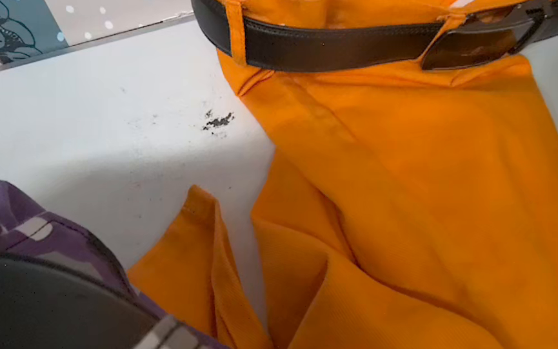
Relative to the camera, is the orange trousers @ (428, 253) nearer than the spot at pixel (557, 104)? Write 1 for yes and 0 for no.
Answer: 1
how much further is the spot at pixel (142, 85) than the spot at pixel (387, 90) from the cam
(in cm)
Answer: 10.1cm
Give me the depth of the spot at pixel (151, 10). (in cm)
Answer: 50.5cm
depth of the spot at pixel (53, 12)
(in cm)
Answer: 49.0cm
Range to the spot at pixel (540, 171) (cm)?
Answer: 27.5cm
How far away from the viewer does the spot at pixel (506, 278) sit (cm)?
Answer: 22.3cm
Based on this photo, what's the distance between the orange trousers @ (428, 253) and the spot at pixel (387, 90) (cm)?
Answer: 12.9cm
